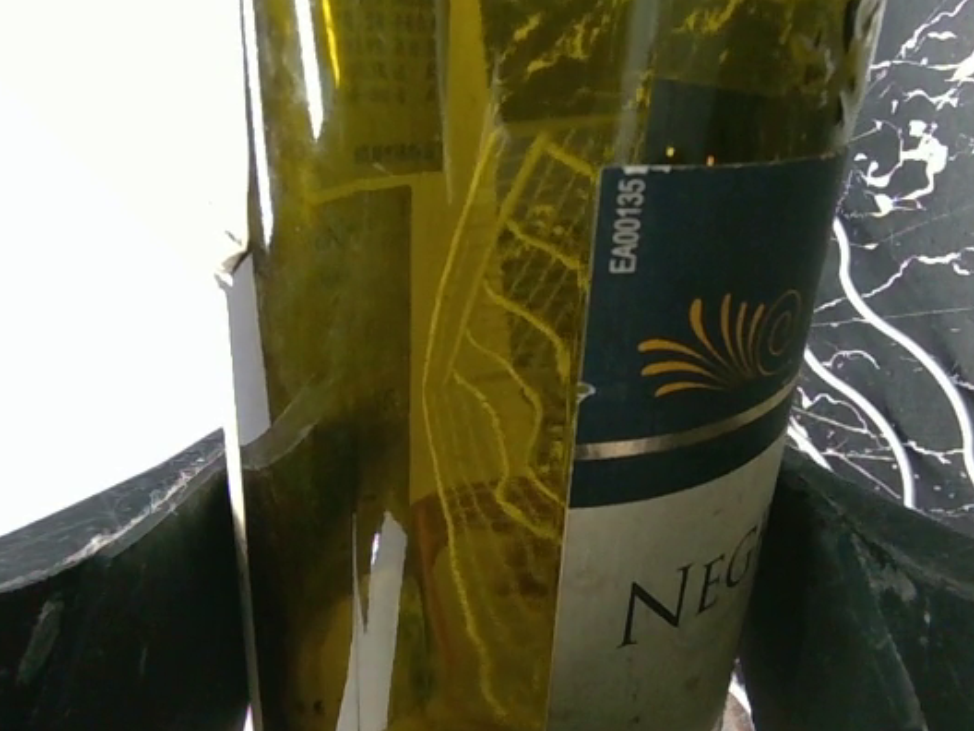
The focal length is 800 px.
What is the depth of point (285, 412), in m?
0.081
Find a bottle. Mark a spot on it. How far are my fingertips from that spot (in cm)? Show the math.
Where the fingertips would meet: at (498, 428), depth ~ 14.9 cm
Bottle: at (561, 56), depth ~ 6.2 cm
Ahead = object depth - fingertip depth = 6.2 - 14.9 = -8.7 cm
Right of the fingertips ~ 0.6 cm
Down from the fingertips ~ -3.9 cm
Distance = sqrt(ahead**2 + right**2 + down**2) = sqrt((-8.7)**2 + 0.6**2 + (-3.9)**2) = 9.6 cm
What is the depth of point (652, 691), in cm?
9.1
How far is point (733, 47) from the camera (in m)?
0.065
